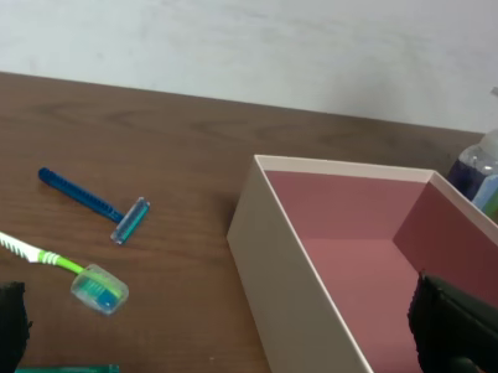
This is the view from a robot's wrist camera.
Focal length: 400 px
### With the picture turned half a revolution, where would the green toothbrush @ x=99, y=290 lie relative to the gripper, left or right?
Right.

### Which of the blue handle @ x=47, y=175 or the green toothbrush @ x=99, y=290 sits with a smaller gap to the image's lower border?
The green toothbrush.

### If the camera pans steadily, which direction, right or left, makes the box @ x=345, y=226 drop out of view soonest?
Left.

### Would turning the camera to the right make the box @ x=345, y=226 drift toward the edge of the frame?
No.

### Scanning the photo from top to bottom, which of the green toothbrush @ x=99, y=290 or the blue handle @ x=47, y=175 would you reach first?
The blue handle.

